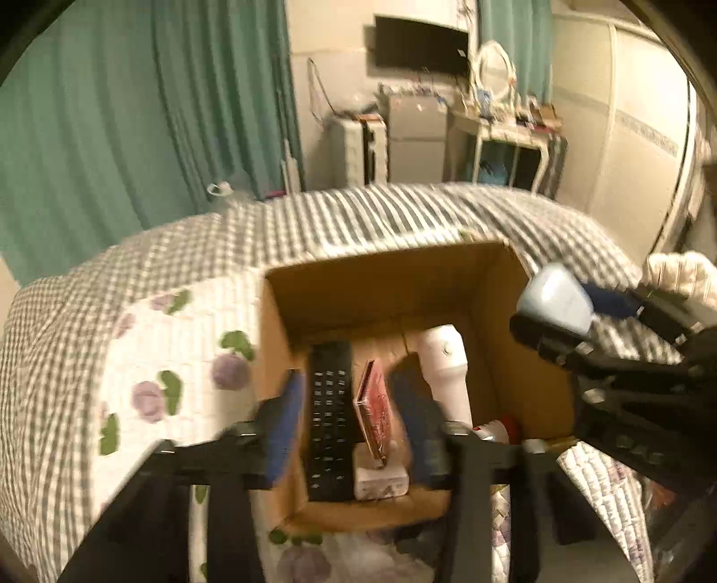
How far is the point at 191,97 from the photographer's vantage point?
4.207 ft

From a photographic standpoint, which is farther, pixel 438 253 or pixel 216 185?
pixel 216 185

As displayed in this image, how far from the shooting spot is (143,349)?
0.26 meters

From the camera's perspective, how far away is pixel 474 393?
0.835 ft

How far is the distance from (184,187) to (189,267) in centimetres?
186.1

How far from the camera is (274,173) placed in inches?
74.77

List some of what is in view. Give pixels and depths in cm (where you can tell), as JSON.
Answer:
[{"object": "black remote", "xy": [329, 403], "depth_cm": 23.7}, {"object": "pink booklet", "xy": [374, 412]}, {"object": "white flashlight", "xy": [445, 372], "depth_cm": 22.1}]

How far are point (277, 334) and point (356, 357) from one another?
0.09 m

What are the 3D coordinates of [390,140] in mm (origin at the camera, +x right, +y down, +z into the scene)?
(268, -1026, 1462)

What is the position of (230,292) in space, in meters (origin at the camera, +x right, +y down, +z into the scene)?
(-0.150, -0.019, 0.334)

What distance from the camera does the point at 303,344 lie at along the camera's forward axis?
0.29m

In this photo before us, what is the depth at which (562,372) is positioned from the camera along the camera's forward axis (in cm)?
16.0

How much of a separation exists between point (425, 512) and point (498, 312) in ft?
0.65

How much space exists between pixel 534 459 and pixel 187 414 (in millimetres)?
290

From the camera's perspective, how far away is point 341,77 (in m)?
1.41

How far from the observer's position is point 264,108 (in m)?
1.53

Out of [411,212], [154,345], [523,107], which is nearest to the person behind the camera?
[154,345]

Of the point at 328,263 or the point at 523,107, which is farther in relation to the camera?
the point at 523,107
